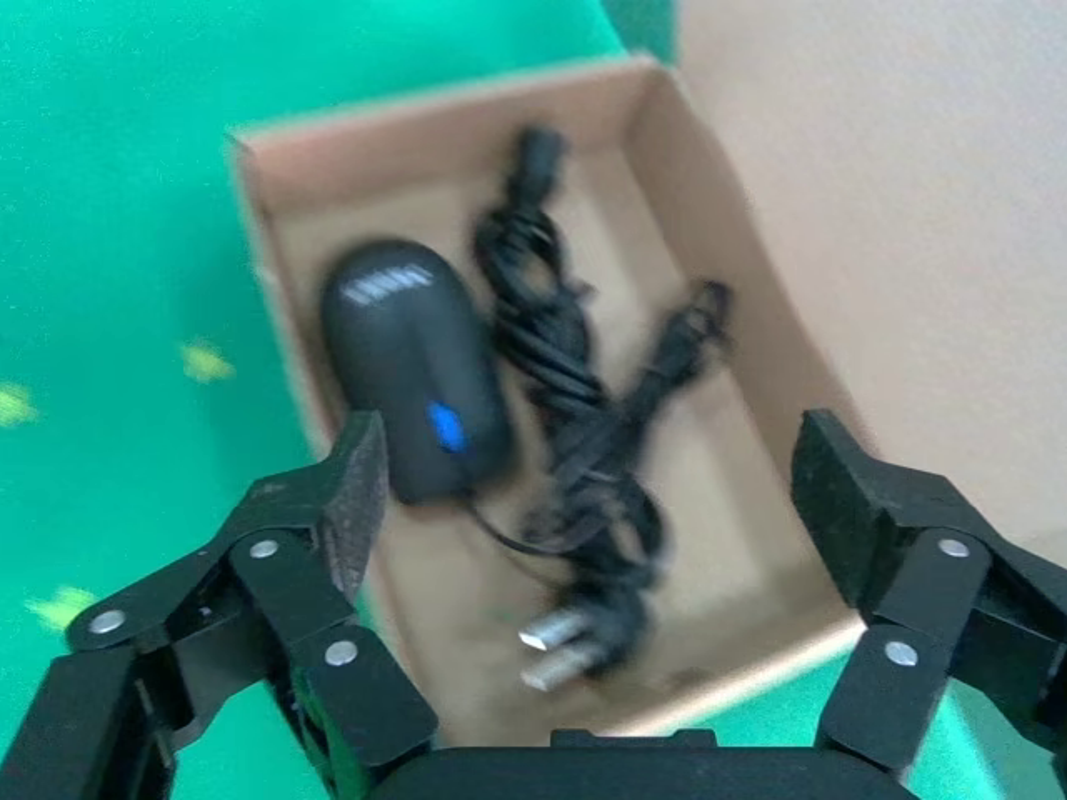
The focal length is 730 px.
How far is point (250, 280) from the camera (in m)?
0.31
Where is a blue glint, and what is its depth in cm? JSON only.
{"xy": [442, 417], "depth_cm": 28.4}
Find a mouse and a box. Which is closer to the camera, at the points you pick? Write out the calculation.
Mouse: pixel (404, 324), depth ≈ 28.4 cm
Box: pixel (359, 174), depth ≈ 32.3 cm
Depths: 28.4 < 32.3
Closer: mouse
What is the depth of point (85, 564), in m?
0.26
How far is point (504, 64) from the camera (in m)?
0.38
